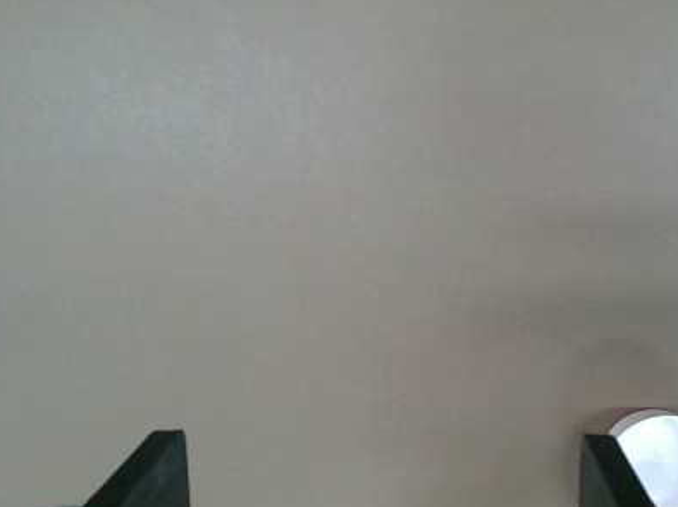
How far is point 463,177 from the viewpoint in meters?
0.605

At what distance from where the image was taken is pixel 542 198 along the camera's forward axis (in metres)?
0.598

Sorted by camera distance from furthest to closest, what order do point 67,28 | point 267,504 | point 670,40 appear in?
point 267,504, point 67,28, point 670,40

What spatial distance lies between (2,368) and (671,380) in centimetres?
64.4

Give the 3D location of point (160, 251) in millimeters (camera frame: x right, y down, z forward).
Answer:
(-165, -2, 654)

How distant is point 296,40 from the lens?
0.608m

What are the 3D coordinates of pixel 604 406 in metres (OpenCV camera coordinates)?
(0.255, 0.147, 0.618)

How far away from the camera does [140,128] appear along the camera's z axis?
25.15 inches

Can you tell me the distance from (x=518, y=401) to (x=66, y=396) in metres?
0.437

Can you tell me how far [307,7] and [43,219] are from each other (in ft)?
1.041

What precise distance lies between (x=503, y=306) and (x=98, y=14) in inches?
18.09

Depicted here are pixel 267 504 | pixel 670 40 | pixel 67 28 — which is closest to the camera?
pixel 670 40

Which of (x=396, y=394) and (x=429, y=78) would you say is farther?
(x=396, y=394)

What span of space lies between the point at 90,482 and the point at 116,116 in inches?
14.08

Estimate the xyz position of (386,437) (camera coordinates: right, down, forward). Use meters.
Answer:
(0.047, 0.177, 0.651)

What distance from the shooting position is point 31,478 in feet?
2.310

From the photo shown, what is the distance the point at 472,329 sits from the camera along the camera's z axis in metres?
0.625

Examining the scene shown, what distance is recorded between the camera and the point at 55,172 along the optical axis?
2.152ft

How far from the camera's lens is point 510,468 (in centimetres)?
63.9

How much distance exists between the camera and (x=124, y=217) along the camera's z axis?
0.653 meters

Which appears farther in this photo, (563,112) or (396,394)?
(396,394)

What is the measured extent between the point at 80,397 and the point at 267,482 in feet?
0.652

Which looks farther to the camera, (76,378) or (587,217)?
(76,378)
